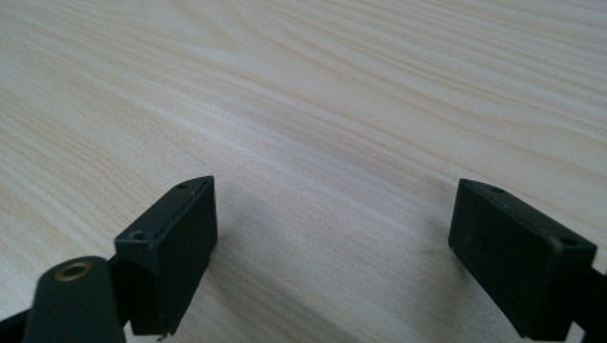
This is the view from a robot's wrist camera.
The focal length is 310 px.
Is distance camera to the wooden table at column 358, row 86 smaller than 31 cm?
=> yes
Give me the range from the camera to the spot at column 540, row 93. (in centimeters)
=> 13.5 cm
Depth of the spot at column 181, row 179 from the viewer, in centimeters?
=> 11.5 cm
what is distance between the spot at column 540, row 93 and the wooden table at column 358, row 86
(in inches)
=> 3.1 in
